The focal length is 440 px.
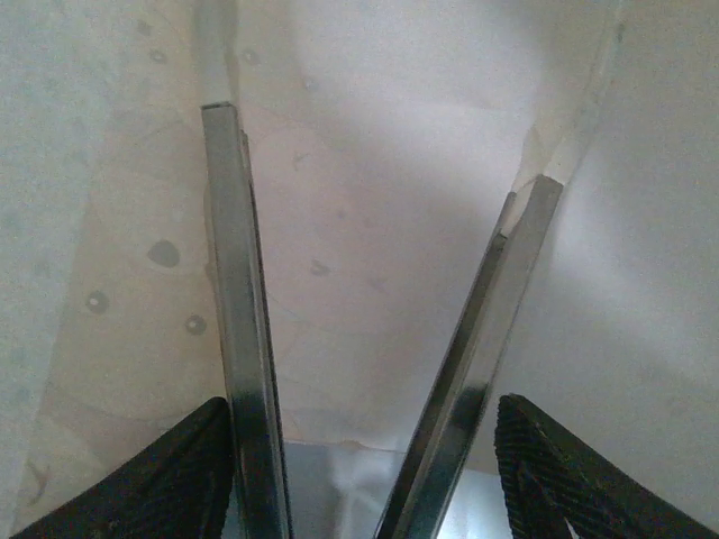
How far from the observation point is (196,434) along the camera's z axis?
0.08 m

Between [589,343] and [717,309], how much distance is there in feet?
0.11

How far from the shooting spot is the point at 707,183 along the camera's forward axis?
121mm

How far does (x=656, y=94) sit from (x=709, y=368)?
0.08 metres

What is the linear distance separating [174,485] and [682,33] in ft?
0.57

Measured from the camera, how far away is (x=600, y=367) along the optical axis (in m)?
0.12

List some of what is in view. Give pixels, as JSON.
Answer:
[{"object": "white paper walls", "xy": [371, 67]}]

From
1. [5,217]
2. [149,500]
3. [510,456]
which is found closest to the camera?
[149,500]

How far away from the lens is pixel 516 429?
8.5cm

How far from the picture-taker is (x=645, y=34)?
0.13 meters

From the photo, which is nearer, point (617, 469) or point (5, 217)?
point (617, 469)

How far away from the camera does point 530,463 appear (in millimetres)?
78

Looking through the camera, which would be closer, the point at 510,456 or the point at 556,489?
the point at 556,489

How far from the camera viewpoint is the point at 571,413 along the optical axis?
11.8 cm

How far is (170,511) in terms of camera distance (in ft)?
0.22

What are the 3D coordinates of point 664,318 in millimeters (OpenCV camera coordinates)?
(82, 14, 117)

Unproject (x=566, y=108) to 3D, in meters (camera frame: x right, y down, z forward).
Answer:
(0.063, -0.048, 0.133)

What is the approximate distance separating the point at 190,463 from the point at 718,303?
0.433ft
